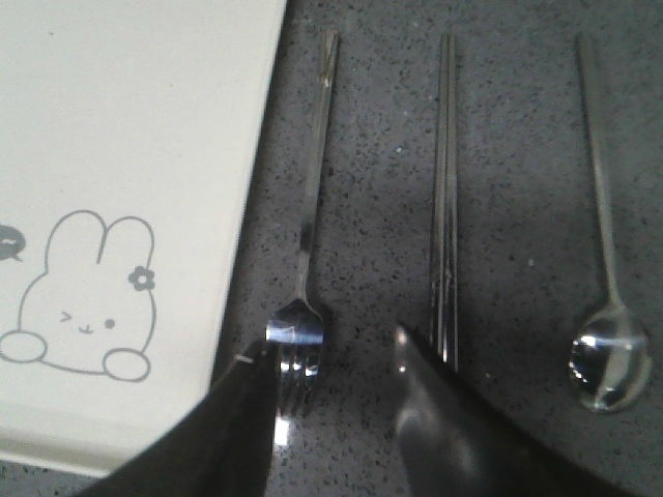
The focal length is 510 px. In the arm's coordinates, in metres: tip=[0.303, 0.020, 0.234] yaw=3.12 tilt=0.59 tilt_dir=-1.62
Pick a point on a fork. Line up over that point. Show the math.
Fork: at (295, 326)
Where the gripper would land: (336, 366)
Error right in the picture ≈ -0.017 m
Error up in the picture ≈ 0.018 m
Picture right, in the arm's axes = (cos(yaw), sin(yaw)) = (cos(3.12), sin(3.12)) = (-1.000, 0.022)
Picture up, in the arm's axes = (-sin(yaw), cos(yaw)) = (-0.022, -1.000)
Move = error right × picture right + error up × picture up = -0.017 × (-1.000, 0.022) + 0.018 × (-0.022, -1.000) = (0.017, -0.018) m
New position = tip + move = (0.303, 0.020) + (0.017, -0.018) = (0.320, 0.002) m
Length of the move = √(0.017² + (-0.018)²) = 0.025 m
Lined up to begin with (within 0.02 m)? 0.025 ≥ 0.02, so no
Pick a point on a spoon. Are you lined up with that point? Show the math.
Spoon: at (611, 361)
Where the gripper would land: (336, 366)
Error right in the picture ≈ 0.125 m
Error up in the picture ≈ 0.000 m
Picture right, in the arm's axes = (cos(yaw), sin(yaw)) = (cos(3.12), sin(3.12)) = (-1.000, 0.022)
Picture up, in the arm's axes = (-sin(yaw), cos(yaw)) = (-0.022, -1.000)
Move = error right × picture right + error up × picture up = 0.125 × (-1.000, 0.022) + 0.000 × (-0.022, -1.000) = (-0.125, 0.003) m
New position = tip + move = (0.303, 0.020) + (-0.125, 0.003) = (0.178, 0.023) m
Length of the move = √((-0.125)² + 0.003²) = 0.125 m
Lined up (within 0.02 m)? 0.125 ≥ 0.02, so no
